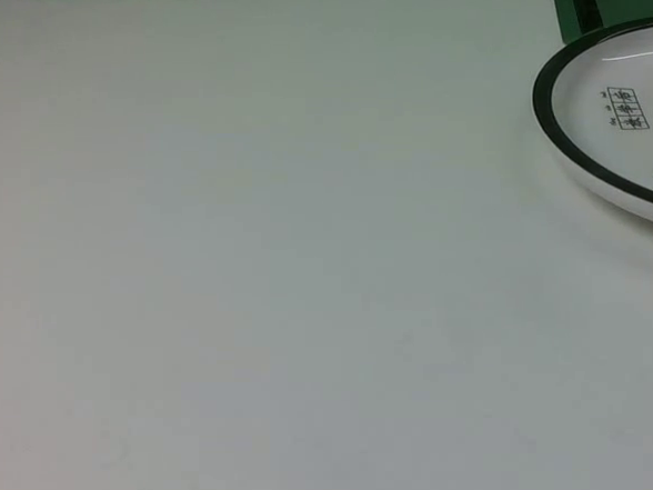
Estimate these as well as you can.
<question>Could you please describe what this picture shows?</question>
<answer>A mostly empty pale surface with part of a white, dark-rimmed plate at the upper right and a bit of a green object in the top right corner.</answer>
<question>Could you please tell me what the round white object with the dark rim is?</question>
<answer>A plate or shallow dish</answer>
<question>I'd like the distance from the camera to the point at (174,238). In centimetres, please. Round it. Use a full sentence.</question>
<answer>The point at (174,238) is at a depth of 40 cm.</answer>
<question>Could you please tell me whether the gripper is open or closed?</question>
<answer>Can't tell; no gripper is visible</answer>
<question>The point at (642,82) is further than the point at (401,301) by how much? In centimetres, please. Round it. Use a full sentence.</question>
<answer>The depth gap between the point at (401,301) and the farther point at (642,82) is 11 cm.</answer>
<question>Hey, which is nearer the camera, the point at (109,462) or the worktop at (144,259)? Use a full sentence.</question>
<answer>Of the point at (109,462) and the worktop at (144,259), the camera is closer to the point at (109,462).</answer>
